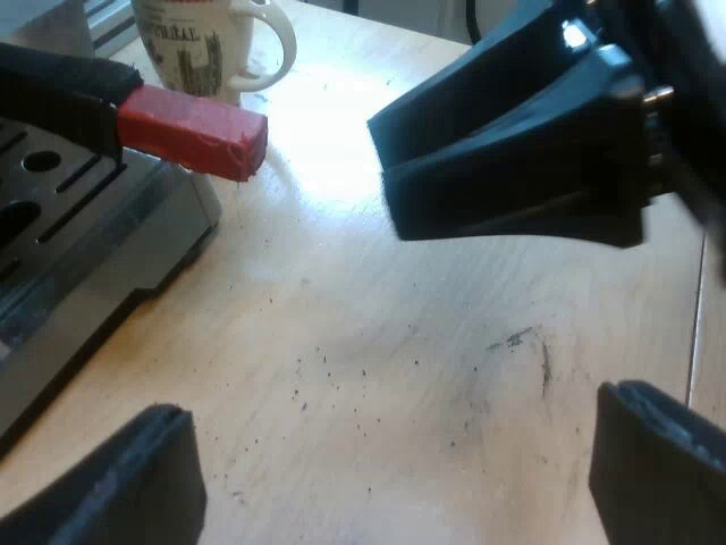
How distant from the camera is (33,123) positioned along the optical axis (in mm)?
235

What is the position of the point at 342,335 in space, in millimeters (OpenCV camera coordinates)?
(-16, 24, 362)

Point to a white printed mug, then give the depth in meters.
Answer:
[209,45], 0.435 meters

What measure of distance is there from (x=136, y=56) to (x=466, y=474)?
0.414m

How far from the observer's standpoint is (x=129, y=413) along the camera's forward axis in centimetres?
32.1

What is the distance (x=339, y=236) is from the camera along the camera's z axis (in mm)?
417

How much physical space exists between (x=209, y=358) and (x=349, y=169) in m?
0.180

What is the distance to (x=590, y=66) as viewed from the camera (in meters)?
0.184

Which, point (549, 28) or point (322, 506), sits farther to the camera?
point (322, 506)

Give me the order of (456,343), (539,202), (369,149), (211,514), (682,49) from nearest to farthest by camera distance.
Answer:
(682,49)
(539,202)
(211,514)
(456,343)
(369,149)

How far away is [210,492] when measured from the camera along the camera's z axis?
0.972 feet

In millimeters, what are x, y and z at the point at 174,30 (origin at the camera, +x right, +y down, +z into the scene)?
(-120, -158, 422)

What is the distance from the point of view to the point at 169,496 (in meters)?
0.107

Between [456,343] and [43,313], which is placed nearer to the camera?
[43,313]

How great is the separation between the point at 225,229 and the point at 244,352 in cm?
9.7

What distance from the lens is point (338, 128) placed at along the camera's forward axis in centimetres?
50.1

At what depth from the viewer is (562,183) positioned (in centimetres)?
19.3

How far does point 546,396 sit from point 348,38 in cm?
38.9
